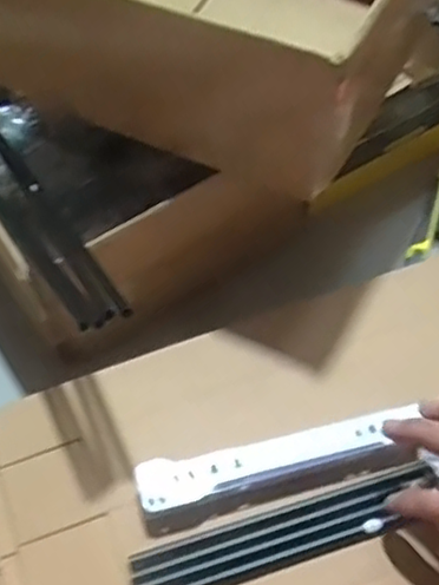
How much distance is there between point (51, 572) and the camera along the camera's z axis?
482 millimetres

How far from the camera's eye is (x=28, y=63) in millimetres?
568

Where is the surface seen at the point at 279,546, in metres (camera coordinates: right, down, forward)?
(0.039, 0.168, 0.492)

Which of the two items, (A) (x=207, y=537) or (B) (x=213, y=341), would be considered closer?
(A) (x=207, y=537)

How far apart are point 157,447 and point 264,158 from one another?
0.715 ft

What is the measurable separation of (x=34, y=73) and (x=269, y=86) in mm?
203

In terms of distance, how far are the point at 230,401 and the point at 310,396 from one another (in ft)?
0.203

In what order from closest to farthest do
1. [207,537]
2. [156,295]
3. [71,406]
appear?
[207,537]
[71,406]
[156,295]

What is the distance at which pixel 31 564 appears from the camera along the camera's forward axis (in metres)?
0.486

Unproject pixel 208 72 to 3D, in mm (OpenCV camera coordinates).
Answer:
(-8, -145, 498)

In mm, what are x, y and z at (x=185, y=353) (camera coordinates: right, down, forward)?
(-26, 46, 560)

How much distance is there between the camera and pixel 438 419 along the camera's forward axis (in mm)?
469

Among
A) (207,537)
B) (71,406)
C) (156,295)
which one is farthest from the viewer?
(156,295)

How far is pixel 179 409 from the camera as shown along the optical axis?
54.2 cm

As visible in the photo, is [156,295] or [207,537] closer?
[207,537]

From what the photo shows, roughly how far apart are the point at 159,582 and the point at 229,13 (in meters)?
0.486

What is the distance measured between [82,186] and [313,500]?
1.067ft

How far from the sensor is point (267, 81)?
1.567ft

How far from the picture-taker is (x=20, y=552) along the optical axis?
492 millimetres

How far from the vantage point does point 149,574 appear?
474 mm

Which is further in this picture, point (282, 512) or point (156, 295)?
point (156, 295)

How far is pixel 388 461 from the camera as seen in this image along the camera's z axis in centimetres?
50.9

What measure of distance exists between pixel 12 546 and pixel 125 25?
1.195ft
